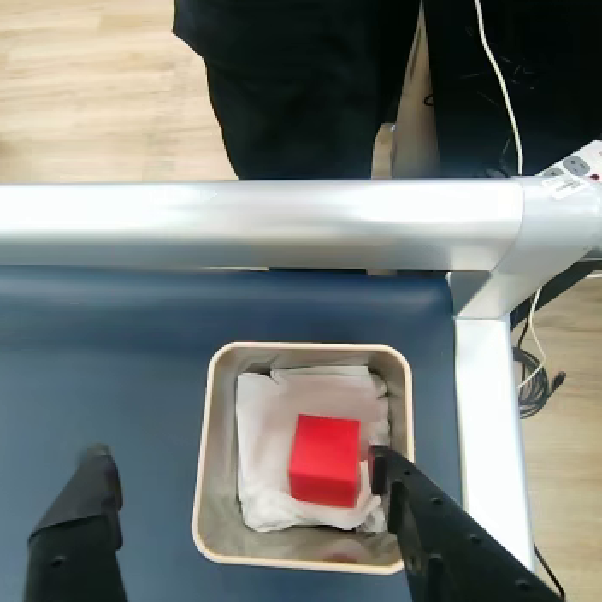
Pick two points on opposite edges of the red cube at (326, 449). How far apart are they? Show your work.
Real size: about 3.3 cm
Edge pixels: (320, 505), (331, 418)
Apparent size = sqrt((331 - 320)^2 + (505 - 418)^2) = 88 px
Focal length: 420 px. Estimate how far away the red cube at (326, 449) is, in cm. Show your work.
Depth = focal length * real size / apparent size = 420 * 3.3 / 88 = 15.8 cm
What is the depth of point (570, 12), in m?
0.585
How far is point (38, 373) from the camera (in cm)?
24.9
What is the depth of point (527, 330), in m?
0.985
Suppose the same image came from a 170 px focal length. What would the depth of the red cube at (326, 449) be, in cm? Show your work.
Depth = focal length * real size / apparent size = 170 * 3.3 / 88 = 6.4 cm
